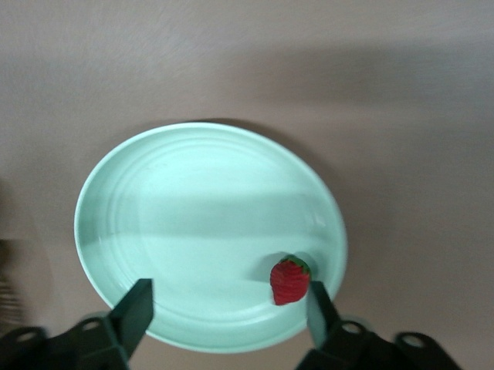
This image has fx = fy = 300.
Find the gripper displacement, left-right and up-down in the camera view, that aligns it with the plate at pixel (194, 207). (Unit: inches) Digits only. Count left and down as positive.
1.2, -1.7
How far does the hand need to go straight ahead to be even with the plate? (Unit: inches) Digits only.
2.4
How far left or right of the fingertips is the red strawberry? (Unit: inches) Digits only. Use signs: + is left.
-1.6
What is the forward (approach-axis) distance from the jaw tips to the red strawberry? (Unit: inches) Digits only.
1.9
